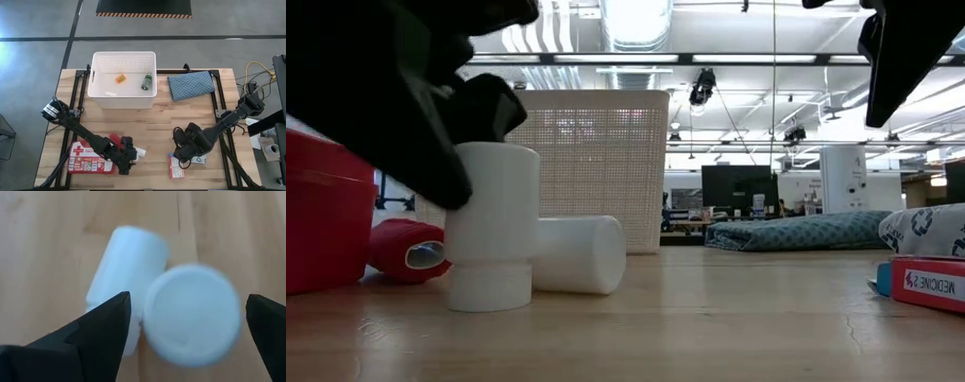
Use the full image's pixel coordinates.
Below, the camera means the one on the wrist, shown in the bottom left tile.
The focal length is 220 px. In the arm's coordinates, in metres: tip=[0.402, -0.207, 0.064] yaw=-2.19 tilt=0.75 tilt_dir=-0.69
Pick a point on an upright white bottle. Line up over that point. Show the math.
Upright white bottle: at (193, 314)
Going straight down, the gripper lands at: (189, 301)
Error right in the image ≈ -0.002 m
Error up in the image ≈ -0.010 m
Image right, in the arm's axes = (cos(yaw), sin(yaw)) = (cos(-2.19), sin(-2.19)) = (-0.580, -0.814)
Image up, in the arm's axes = (-sin(yaw), cos(yaw)) = (0.814, -0.580)
Move = error right × image right + error up × image up = -0.002 × (-0.580, -0.814) + (-0.010) × (0.814, -0.580) = (-0.007, 0.007) m
Goal = tip + move = (0.402, -0.207) + (-0.007, 0.007) = (0.395, -0.200) m
Length of the move = √((-0.007)² + 0.007²) = 0.010 m
Lined up before the move (within 0.02 m)? 0.010 < 0.02, so yes
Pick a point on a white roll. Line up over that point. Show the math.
White roll: at (125, 277)
Going straight down, the gripper lands at: (189, 301)
Error right in the image ≈ -0.033 m
Error up in the image ≈ 0.015 m
Image right, in the arm's axes = (cos(yaw), sin(yaw)) = (cos(-2.19), sin(-2.19)) = (-0.580, -0.814)
Image up, in the arm's axes = (-sin(yaw), cos(yaw)) = (0.814, -0.580)
Move = error right × image right + error up × image up = -0.033 × (-0.580, -0.814) + 0.015 × (0.814, -0.580) = (0.031, 0.018) m
Goal = tip + move = (0.402, -0.207) + (0.031, 0.018) = (0.433, -0.189) m
Length of the move = √(0.031² + 0.018²) = 0.036 m
Lined up before the move (within 0.02 m)? 0.036 ≥ 0.02, so no
